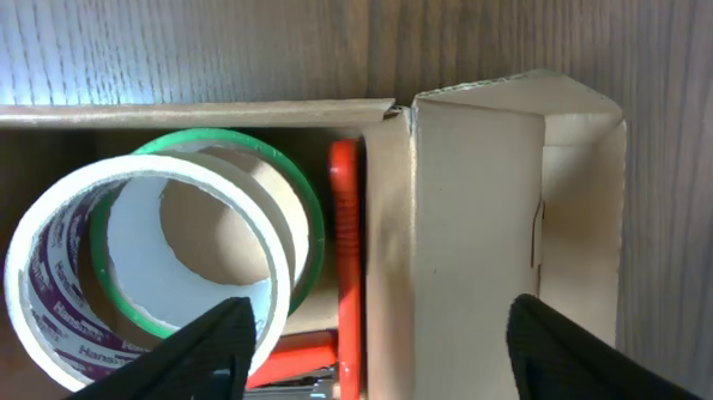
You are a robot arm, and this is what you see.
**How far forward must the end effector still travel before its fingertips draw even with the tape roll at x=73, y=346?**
2.5 cm.

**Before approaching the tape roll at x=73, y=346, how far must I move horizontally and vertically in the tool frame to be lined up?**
Left: 10.6 cm, down: 3.6 cm.

